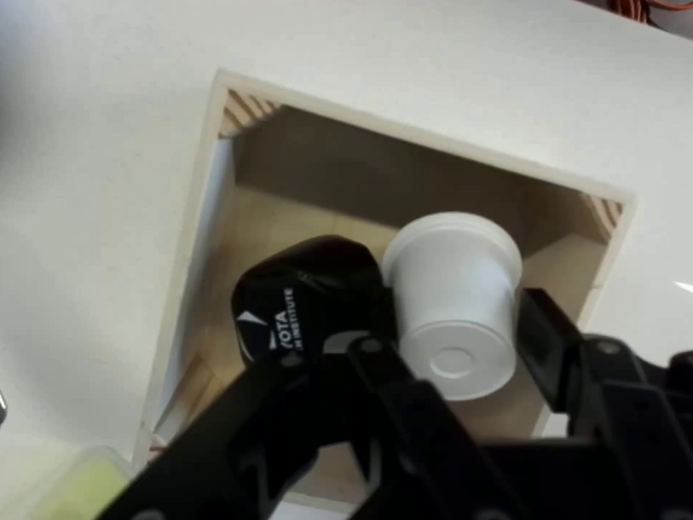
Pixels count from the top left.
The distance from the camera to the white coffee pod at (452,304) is 15.7 centimeters.
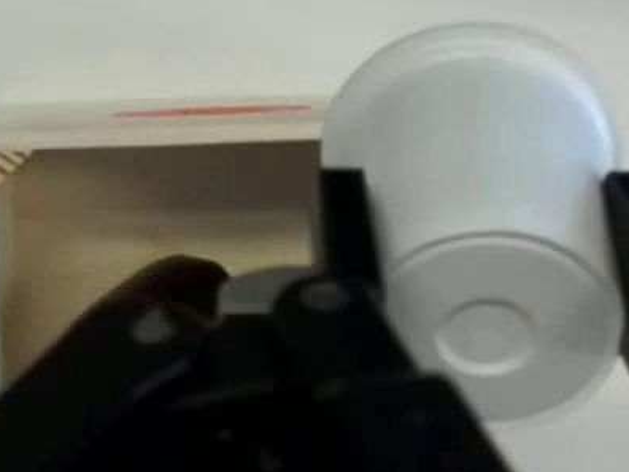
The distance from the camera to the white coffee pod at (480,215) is 15.1 centimeters.
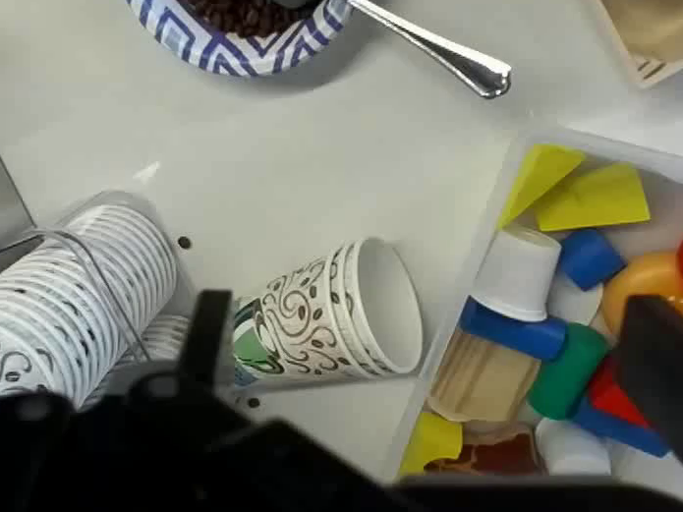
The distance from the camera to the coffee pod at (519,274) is 43.7 centimeters.
